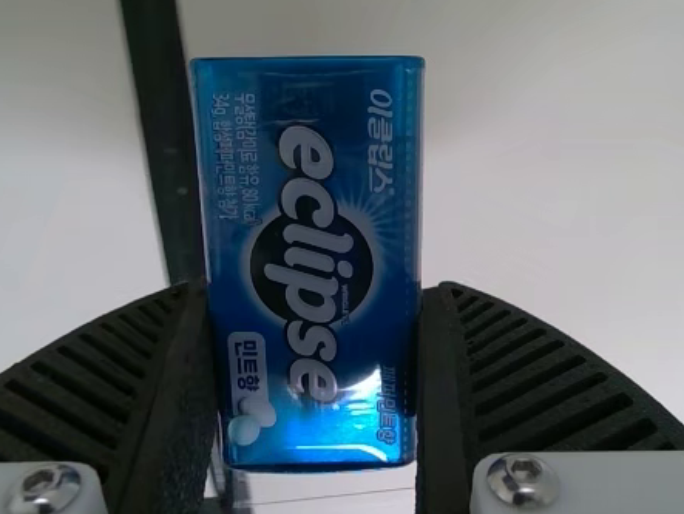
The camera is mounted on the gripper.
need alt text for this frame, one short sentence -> A blue Eclipse mint container held between two black gripper fingers.
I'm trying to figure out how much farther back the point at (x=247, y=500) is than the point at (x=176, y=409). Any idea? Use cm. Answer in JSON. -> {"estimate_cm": 15.0}
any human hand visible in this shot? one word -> No
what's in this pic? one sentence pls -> A black two-fingered gripper is holding a blue Eclipse mint pack with Korean text over a white surface with a dark strip on the left.
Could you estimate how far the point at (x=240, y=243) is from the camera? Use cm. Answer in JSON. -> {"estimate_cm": 10.2}
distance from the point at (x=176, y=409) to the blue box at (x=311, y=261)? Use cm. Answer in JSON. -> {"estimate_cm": 3.3}
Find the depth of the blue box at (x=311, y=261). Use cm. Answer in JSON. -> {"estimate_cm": 10.3}
